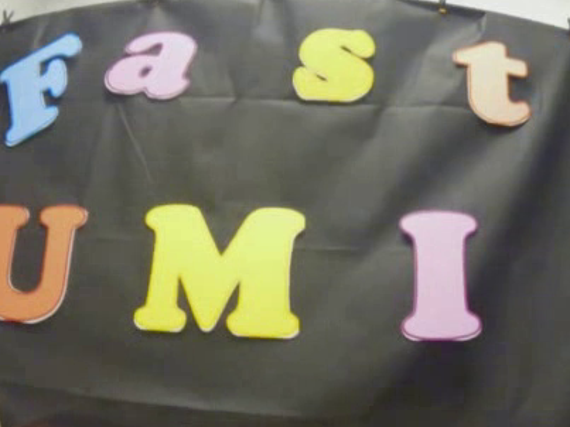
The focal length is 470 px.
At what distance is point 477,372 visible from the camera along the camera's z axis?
2.876 feet

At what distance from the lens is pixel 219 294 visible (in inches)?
38.83

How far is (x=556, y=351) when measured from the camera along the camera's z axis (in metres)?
0.868

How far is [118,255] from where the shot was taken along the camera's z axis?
1.015m

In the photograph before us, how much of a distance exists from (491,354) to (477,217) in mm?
366

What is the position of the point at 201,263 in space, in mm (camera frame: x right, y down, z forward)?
(-189, 122, 1003)

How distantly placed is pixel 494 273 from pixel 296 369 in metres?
0.516

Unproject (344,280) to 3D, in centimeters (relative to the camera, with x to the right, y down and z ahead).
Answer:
(13.0, 16.7, 98.1)

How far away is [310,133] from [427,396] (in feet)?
2.465

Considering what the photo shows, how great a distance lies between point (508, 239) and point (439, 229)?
173 millimetres

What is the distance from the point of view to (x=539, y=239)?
0.969m

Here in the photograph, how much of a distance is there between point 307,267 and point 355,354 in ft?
0.789

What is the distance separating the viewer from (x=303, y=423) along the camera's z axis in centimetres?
87.4

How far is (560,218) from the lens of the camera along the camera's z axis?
0.974 m

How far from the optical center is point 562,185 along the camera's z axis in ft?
3.306

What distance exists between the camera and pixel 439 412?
85.4 centimetres

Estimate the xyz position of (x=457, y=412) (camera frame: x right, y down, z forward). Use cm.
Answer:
(37.1, 49.0, 85.0)

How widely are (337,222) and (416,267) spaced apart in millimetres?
213
